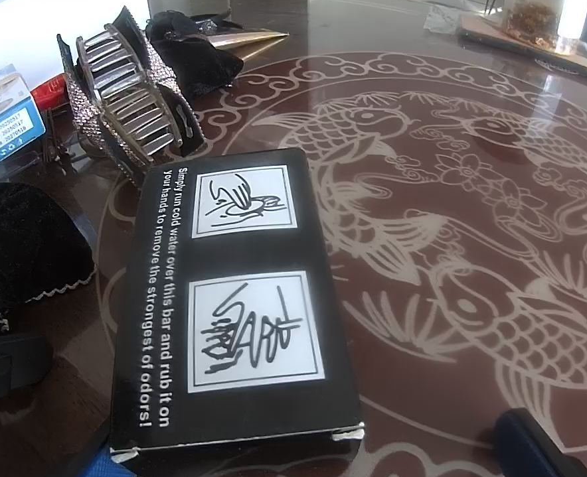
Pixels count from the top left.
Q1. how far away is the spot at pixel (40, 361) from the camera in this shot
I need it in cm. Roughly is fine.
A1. 12 cm, roughly.

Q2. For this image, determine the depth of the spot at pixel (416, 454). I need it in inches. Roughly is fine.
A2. Close to 4 in.

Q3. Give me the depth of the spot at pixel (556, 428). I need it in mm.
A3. Approximately 101 mm.

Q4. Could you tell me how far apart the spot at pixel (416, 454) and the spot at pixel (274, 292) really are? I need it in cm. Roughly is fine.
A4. Just about 6 cm.

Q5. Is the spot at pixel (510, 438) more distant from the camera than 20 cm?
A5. no

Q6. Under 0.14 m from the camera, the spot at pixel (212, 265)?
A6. yes

